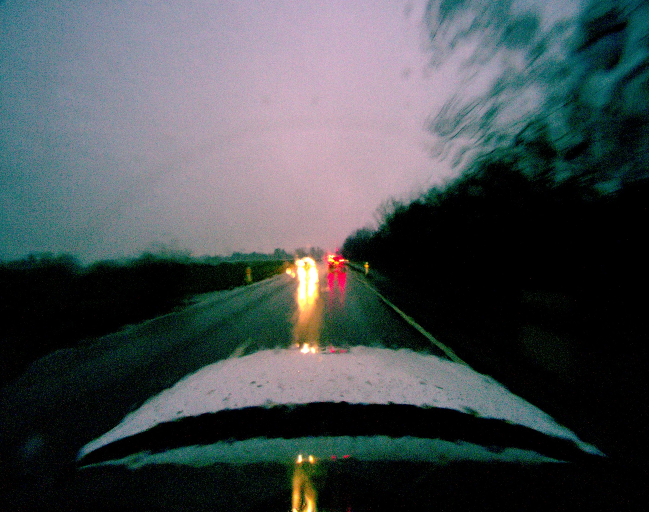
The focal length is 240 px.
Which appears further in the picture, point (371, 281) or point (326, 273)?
point (326, 273)

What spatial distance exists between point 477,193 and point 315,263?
91.3ft

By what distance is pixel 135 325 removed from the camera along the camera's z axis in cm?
644

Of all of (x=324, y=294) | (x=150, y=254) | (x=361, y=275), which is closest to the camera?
(x=324, y=294)

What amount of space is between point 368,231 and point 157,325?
37914mm

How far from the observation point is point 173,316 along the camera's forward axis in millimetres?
7364

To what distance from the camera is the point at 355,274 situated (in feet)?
66.7

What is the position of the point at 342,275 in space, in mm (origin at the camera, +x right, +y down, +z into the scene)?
(1391, 2073, 24696)

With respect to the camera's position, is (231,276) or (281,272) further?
(231,276)

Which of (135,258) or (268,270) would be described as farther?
(268,270)

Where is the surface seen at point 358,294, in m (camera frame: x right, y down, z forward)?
(1.16, 1.57, 9.57)

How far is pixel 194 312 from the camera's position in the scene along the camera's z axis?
24.5ft

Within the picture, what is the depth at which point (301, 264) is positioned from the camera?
37339mm

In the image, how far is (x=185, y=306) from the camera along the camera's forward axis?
901 centimetres

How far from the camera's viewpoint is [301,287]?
12443 millimetres

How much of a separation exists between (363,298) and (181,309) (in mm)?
6169

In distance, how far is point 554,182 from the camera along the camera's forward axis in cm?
764

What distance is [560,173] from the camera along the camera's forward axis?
311 inches

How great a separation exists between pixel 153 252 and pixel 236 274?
23593 millimetres

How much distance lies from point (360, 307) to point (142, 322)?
20.0ft

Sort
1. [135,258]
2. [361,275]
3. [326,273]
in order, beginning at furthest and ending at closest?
[326,273], [361,275], [135,258]

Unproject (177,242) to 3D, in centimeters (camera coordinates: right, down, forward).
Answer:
(-903, -71, 1443)

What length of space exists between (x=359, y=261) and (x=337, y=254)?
4.73 metres
